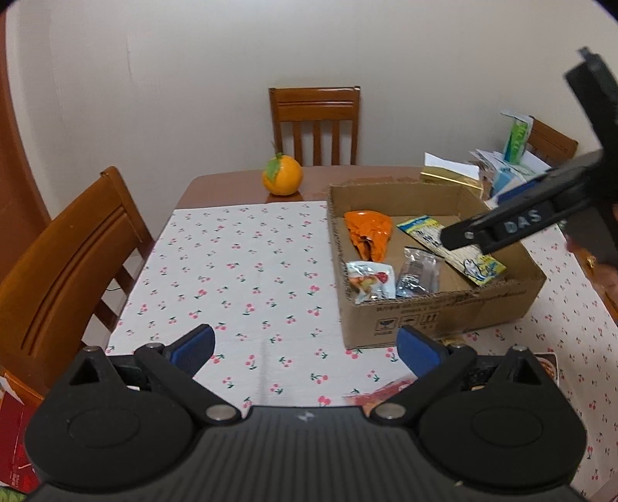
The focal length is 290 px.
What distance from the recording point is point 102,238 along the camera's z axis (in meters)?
0.404

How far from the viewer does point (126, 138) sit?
115.6 centimetres

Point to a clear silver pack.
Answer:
(419, 272)

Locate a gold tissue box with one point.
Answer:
(450, 178)

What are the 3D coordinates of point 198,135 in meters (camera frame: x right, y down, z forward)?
(-0.504, -0.581, 1.201)

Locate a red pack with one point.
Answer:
(382,394)

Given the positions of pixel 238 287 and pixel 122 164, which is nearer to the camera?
pixel 238 287

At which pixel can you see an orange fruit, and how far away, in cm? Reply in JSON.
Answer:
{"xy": [282, 180], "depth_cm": 52.8}

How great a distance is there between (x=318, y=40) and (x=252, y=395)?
1272mm

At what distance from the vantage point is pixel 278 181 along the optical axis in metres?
0.529

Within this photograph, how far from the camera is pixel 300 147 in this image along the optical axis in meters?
1.207

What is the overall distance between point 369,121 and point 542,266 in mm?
1056

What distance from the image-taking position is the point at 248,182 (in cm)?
61.9

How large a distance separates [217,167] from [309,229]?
1.030 meters

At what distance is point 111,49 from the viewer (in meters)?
0.839

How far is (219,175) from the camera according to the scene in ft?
2.183

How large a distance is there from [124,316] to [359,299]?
30.9 centimetres

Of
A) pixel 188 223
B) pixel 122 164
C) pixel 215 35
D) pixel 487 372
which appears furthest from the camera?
pixel 122 164

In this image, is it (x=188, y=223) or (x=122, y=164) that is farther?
(x=122, y=164)

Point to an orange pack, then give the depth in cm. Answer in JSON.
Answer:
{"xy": [367, 232], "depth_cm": 40.0}

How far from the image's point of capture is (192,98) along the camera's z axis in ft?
3.548

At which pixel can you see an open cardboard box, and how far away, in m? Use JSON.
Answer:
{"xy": [437, 317], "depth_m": 0.270}

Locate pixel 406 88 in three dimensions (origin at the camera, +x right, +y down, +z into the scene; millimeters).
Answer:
(462, -784, 1094)
